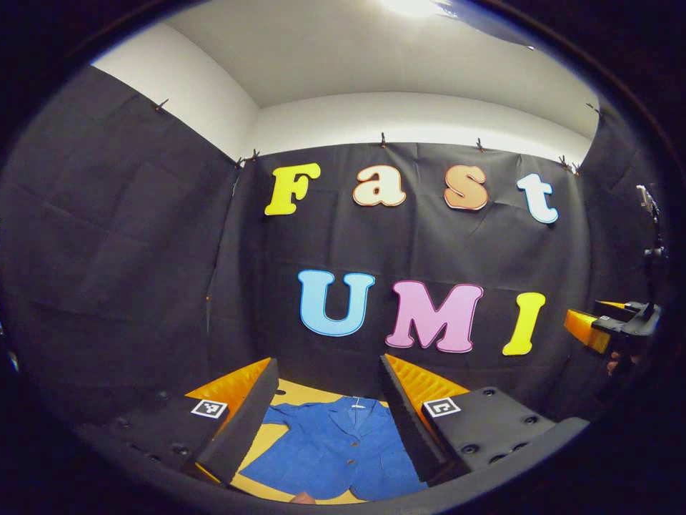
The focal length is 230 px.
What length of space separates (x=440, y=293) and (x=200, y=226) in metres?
1.197

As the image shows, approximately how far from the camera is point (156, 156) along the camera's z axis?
0.691 metres

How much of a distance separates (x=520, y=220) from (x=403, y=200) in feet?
1.911

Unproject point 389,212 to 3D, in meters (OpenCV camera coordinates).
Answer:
(0.210, -0.229, 0.986)

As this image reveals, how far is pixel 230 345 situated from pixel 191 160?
3.716ft

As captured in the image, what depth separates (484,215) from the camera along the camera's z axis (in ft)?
2.837

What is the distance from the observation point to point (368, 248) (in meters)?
0.982

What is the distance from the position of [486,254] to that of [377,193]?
0.578 metres

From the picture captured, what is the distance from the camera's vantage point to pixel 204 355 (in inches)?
37.35

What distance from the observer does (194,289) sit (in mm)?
967

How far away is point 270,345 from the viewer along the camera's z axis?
3.374 ft

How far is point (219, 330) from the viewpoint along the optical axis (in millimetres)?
1010

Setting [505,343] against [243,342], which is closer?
[505,343]

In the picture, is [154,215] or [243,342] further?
[243,342]

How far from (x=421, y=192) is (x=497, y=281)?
0.551m

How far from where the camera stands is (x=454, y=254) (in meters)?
0.870

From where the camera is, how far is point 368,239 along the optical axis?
992 mm

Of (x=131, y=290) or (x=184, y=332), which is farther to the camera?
(x=184, y=332)

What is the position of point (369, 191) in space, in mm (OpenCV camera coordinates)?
(124, -348, 1017)

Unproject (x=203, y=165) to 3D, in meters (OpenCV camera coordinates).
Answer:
(-0.753, -0.582, 0.989)

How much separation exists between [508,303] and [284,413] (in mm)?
1060
